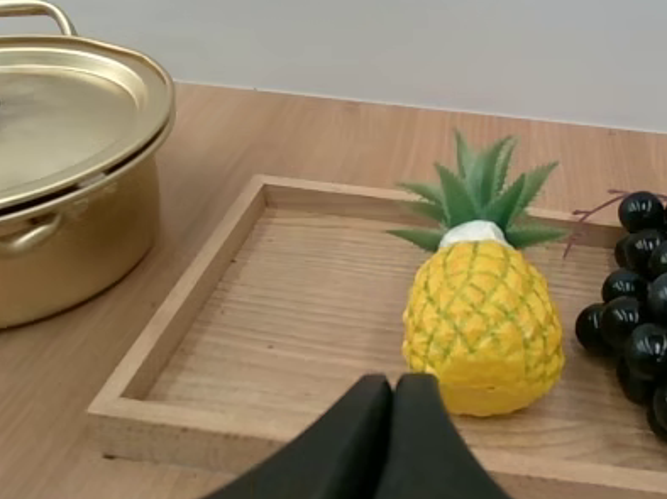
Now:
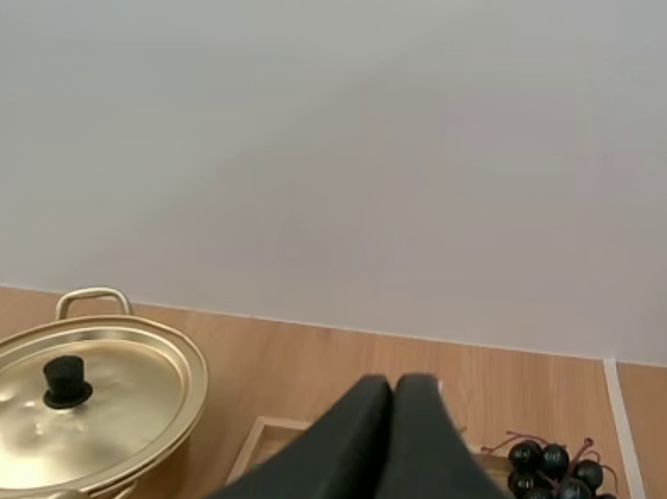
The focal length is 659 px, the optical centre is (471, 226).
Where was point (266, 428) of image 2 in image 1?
[267, 189]
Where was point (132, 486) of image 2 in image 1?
[50, 224]
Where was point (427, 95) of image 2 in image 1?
out of view
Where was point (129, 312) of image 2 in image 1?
[70, 33]
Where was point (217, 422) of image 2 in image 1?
[203, 191]
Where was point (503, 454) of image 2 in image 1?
[606, 217]
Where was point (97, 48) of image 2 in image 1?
out of view
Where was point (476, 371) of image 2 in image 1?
[552, 146]
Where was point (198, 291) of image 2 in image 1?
[185, 53]
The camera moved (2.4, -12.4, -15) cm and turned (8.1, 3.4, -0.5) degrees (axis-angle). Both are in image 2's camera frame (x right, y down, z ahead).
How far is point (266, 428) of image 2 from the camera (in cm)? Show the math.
Same point in image 1: (267, 189)
Lens distortion: small
Corrected for the turn = (267, 189) rotated by (-8.1, -3.4, 0.5) degrees = (223, 281)
Parallax in y = 281 - 428 = -147 px
Pixels from centre = 281 - 226 = 55 px
Depth = (focal length · move down - pixels from centre · move ahead) / parallax = (659 · (-12.4) - 55 · (-15)) / (-147) = (-8171.6 - (-825)) / (-147) = -7346.6 / (-147) = 50.0 cm
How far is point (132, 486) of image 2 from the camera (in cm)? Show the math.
Same point in image 1: (50, 224)
Lens distortion: small
Corrected for the turn = (50, 224) rotated by (-8.1, -3.4, 0.5) degrees = (-12, 316)
Parallax in y = 316 - 486 = -170 px
Pixels from centre = 316 - 226 = 90 px
Depth = (focal length · move down - pixels from centre · move ahead) / parallax = (659 · (-12.4) - 90 · (-15)) / (-170) = (-8171.6 - (-1350)) / (-170) = -6821.6 / (-170) = 40.1 cm
